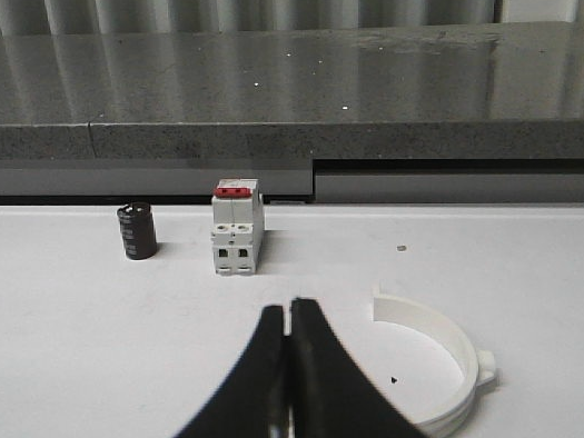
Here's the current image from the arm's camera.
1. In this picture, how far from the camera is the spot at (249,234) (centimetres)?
45.8
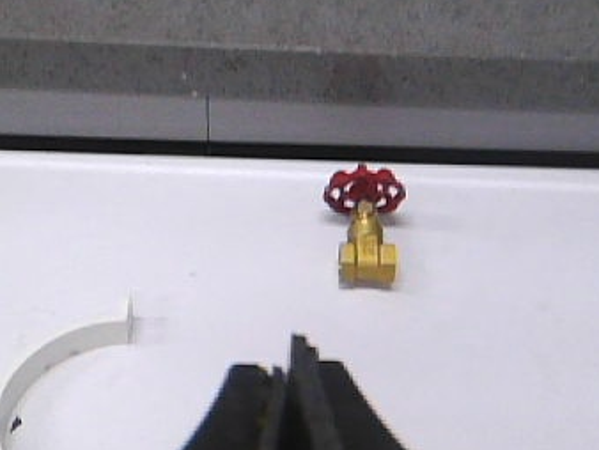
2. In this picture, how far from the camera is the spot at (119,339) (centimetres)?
49.7
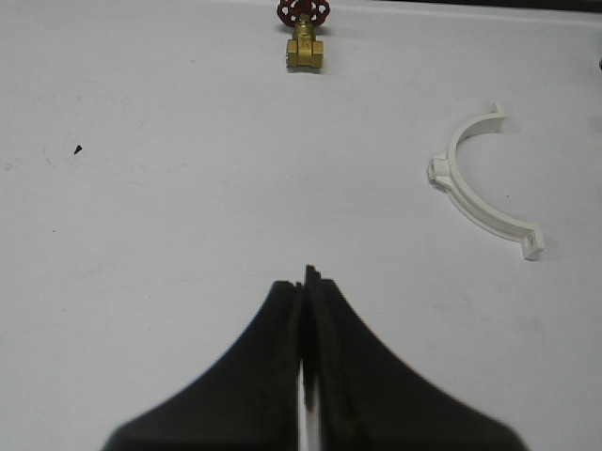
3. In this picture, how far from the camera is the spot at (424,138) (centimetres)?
41.7
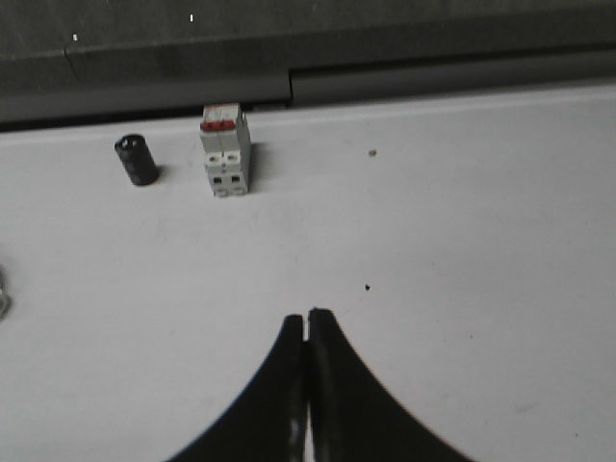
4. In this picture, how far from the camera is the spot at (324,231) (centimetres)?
43.4
